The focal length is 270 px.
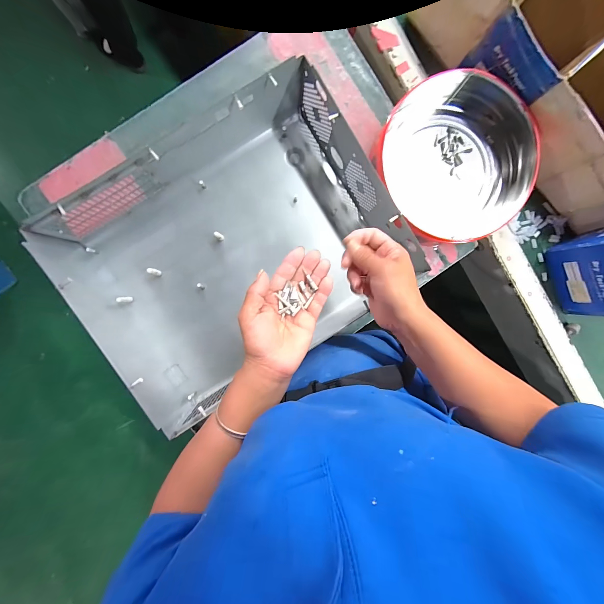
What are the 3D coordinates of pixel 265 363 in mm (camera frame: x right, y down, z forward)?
(-36, 61, 265)

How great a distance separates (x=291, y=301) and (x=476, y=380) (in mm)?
203

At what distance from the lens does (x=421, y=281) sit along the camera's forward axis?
481 mm

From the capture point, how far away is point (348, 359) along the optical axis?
1.135 ft

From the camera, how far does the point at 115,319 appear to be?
0.423 m

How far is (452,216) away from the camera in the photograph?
467mm

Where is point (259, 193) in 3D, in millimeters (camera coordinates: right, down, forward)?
(-71, -180, 442)

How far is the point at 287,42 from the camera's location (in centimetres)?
44.1

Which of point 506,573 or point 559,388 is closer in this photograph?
point 506,573

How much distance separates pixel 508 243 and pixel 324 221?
0.334m

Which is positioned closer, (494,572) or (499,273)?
(494,572)

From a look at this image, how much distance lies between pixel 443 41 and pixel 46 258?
2.178 ft

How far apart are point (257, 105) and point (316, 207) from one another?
0.533 feet

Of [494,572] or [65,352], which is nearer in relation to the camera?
[494,572]

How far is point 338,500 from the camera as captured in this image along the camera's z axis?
0.514 ft

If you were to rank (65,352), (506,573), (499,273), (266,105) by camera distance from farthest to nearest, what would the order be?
(65,352), (499,273), (266,105), (506,573)

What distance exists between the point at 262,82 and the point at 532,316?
57.9cm

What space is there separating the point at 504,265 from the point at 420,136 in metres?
0.270

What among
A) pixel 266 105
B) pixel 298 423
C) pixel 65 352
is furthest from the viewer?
pixel 65 352

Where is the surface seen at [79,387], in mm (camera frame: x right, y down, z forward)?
(-1046, 402, 1257)

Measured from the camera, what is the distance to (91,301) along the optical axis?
392 millimetres

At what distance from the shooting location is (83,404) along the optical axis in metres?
1.303

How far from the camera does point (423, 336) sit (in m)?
0.272
